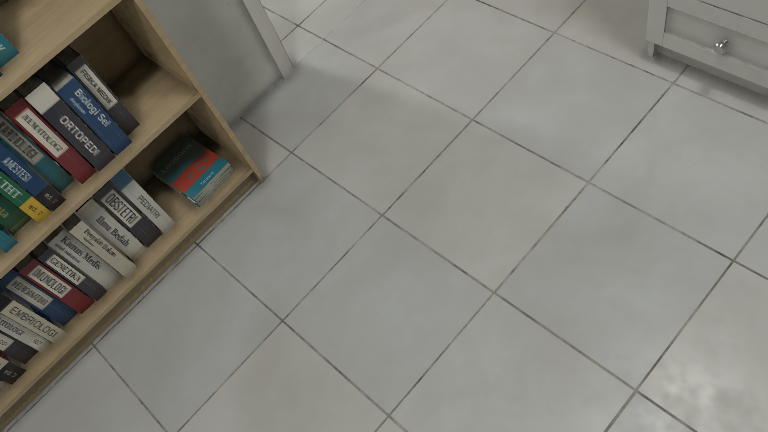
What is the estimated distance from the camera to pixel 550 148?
6.350 feet

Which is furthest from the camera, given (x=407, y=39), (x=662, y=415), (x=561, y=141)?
(x=407, y=39)

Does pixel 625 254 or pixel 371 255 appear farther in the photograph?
pixel 371 255

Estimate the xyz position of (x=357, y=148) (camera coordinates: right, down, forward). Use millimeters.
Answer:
(-80, -204, 2106)

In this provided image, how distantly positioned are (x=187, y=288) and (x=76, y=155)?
51.3 centimetres

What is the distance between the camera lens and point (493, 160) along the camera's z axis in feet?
6.435

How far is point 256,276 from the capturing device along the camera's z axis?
76.94 inches

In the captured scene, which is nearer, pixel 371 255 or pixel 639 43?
pixel 371 255

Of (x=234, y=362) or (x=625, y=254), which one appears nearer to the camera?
(x=625, y=254)

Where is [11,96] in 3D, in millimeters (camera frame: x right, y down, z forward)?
(-806, -259, 1507)

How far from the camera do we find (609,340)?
5.312 ft

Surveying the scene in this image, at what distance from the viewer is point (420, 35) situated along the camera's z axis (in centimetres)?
229.0

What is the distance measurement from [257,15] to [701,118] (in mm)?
1311

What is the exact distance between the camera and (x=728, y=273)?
1632mm

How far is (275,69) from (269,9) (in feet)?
1.221

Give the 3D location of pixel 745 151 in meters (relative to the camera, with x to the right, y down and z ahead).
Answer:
(0.927, -0.165, 1.784)

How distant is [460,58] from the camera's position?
2.194m

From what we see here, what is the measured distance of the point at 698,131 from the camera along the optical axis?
184.8 cm

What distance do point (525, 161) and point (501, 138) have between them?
10.9 centimetres

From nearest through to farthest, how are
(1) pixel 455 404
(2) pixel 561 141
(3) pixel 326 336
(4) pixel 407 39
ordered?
(1) pixel 455 404
(3) pixel 326 336
(2) pixel 561 141
(4) pixel 407 39

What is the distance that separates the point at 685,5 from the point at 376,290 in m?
1.070

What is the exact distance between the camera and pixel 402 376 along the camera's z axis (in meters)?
1.697

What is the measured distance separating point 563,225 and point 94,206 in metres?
1.213
